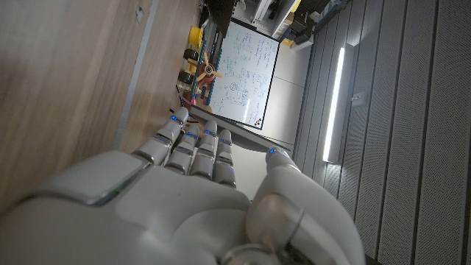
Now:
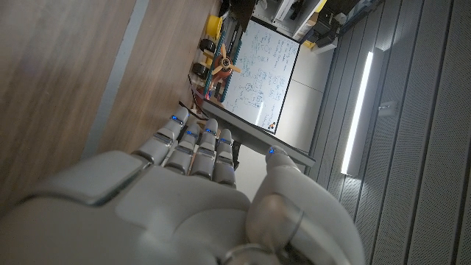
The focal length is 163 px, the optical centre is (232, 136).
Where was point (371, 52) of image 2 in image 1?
[343, 48]
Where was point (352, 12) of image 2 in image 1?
[325, 11]
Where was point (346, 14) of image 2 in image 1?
[320, 12]
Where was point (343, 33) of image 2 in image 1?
[318, 30]
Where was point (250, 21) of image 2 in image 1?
[231, 23]
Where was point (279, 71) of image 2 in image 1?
[261, 69]
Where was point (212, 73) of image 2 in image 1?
[197, 79]
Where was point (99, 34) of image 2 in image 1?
[121, 74]
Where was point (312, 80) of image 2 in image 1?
[293, 76]
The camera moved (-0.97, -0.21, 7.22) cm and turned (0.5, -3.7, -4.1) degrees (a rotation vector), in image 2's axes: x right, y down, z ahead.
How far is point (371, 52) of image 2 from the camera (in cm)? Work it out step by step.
Same point in image 1: (343, 48)
Lens distortion: small, but non-square pixels can throw off triangulation
Depth ≈ 165.9 cm
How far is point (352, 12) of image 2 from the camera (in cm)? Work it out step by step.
Same point in image 1: (325, 11)
Lens distortion: small, but non-square pixels can throw off triangulation
Depth ≈ 219.1 cm
